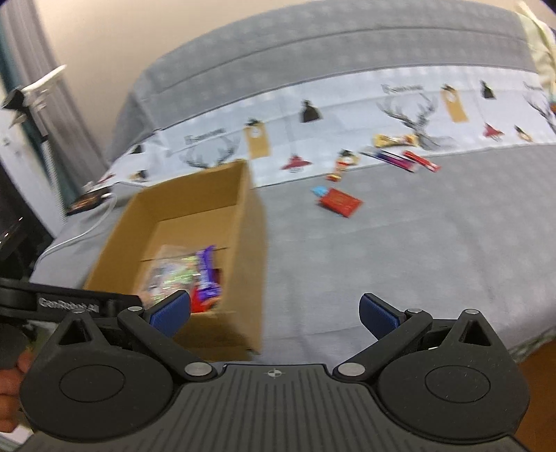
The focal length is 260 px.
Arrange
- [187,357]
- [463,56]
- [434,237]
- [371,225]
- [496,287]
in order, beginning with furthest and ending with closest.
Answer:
[463,56] → [371,225] → [434,237] → [496,287] → [187,357]

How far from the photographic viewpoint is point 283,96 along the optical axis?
26.26 inches

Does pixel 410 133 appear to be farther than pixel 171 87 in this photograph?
No

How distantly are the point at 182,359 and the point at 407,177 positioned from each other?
0.578 metres

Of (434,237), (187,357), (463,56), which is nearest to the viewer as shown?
(187,357)

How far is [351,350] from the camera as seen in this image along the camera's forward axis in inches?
11.87

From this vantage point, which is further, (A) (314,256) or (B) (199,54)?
(B) (199,54)

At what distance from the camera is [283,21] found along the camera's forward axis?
56.3cm

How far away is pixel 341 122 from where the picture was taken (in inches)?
25.82

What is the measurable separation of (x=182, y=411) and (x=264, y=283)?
1.268 ft

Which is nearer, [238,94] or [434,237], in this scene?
[434,237]

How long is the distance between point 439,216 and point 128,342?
49.5 cm

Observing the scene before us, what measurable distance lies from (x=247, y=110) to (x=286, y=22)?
0.297 metres

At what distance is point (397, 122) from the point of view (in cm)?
62.0

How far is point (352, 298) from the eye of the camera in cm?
36.0

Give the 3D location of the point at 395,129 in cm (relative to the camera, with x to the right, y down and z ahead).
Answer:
(32.7, -28.0, 61.9)

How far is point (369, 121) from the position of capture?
638 mm

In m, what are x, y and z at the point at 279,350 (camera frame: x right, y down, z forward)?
(0.005, 0.164, 0.334)

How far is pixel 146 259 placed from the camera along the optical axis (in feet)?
1.688

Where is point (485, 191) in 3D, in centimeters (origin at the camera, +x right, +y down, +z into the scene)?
(44.1, -8.7, 41.4)

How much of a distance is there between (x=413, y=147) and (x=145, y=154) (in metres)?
0.756

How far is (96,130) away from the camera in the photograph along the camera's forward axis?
36.86 inches

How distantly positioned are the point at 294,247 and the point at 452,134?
1.833 ft
